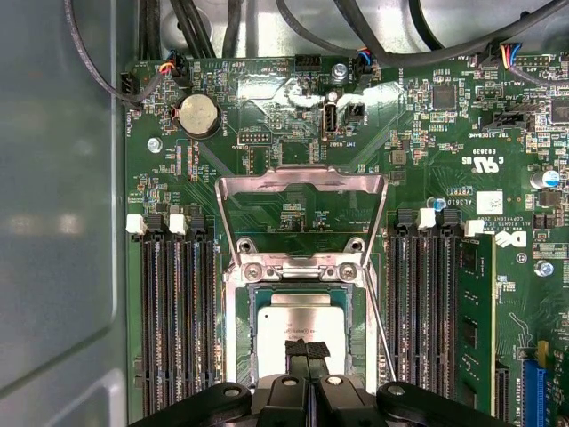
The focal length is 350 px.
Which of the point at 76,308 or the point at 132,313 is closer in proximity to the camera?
the point at 76,308

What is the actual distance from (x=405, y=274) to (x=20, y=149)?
0.17 meters

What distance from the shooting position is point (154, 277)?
177 millimetres

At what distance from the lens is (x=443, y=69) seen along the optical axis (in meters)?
0.17

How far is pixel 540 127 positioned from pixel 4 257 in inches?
9.10

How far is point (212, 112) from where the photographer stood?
17.3cm

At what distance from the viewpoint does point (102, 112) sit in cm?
16.6

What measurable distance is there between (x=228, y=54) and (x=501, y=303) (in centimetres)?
19.3

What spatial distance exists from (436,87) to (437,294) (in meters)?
0.10

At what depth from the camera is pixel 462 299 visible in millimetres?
164

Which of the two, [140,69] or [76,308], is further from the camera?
[140,69]

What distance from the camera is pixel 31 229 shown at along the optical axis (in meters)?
0.12

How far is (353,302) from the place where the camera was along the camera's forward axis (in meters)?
0.17

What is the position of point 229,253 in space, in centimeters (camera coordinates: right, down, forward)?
(-2.8, 1.8, 17.8)

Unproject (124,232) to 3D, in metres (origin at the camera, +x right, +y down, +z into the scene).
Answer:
(-0.082, 0.007, 0.179)

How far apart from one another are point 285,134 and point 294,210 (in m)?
0.04

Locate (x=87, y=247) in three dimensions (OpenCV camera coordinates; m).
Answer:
(-0.087, 0.013, 0.153)

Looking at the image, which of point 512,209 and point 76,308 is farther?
point 512,209

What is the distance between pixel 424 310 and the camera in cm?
17.3

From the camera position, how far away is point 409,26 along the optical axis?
187 mm

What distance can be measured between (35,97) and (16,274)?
62 millimetres
